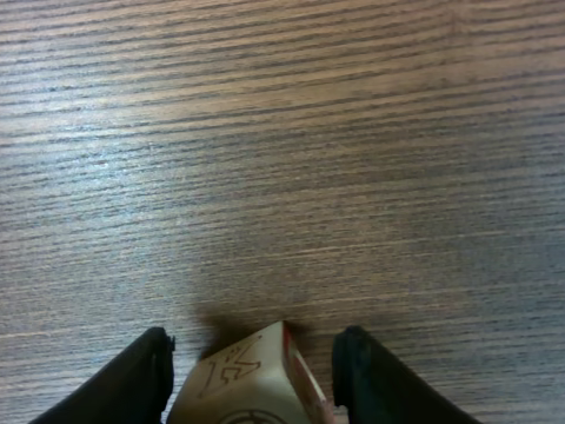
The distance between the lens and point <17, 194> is 10.8 cm.
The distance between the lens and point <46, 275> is 11.0 cm.
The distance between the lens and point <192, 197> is 10.8 cm.
